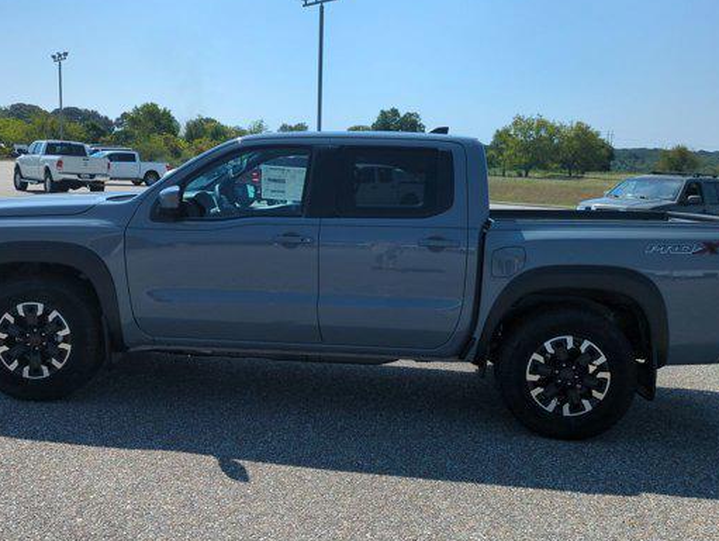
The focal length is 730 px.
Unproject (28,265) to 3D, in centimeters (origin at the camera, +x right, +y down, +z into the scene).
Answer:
(-227, -3, 492)

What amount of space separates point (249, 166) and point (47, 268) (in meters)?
1.57

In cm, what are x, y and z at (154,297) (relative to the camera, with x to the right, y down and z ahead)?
(-136, 18, 477)

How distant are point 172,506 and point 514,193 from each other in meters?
44.6

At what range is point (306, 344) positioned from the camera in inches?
187

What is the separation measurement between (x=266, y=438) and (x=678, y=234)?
9.21 ft

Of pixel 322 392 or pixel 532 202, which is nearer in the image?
pixel 322 392

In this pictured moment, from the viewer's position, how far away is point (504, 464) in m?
4.21

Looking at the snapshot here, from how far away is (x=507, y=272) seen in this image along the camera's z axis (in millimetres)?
4534

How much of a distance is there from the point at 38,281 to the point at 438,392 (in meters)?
2.96

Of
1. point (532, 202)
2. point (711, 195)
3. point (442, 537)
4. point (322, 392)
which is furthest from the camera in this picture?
point (532, 202)

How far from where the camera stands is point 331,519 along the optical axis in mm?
3451

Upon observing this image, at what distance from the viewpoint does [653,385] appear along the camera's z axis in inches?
185

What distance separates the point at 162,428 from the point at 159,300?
0.83 m

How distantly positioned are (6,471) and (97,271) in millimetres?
1438

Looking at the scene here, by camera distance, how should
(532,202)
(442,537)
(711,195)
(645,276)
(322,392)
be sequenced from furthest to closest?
(532,202)
(711,195)
(322,392)
(645,276)
(442,537)

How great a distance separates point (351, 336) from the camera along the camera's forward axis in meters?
4.69

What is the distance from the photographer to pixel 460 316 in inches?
181

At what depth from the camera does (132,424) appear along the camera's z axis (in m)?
4.56

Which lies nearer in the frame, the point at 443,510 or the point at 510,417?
the point at 443,510

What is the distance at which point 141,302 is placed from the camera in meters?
4.78

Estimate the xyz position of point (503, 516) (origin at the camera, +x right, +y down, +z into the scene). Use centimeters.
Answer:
(69, 118, 357)
